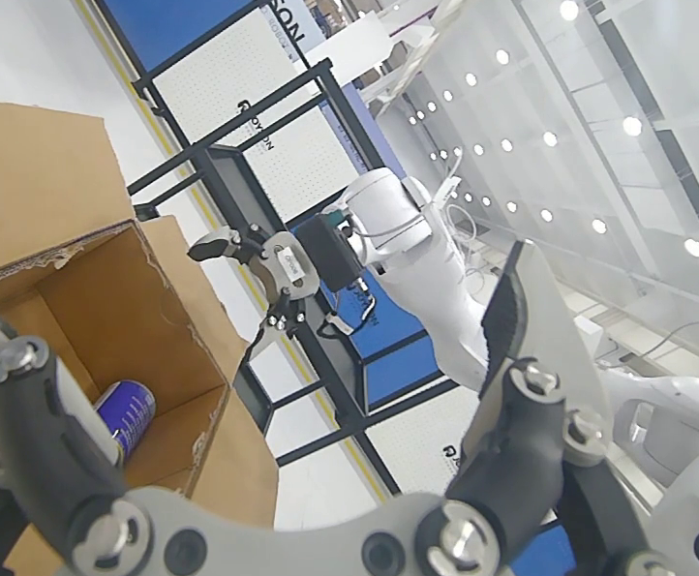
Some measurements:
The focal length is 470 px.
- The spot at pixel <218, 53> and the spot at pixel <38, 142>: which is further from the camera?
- the spot at pixel <218, 53>
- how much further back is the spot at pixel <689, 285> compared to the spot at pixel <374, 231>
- 17.5 ft
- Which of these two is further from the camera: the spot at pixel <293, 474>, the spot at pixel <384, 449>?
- the spot at pixel <384, 449>
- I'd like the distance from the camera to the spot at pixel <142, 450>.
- 1.6 ft
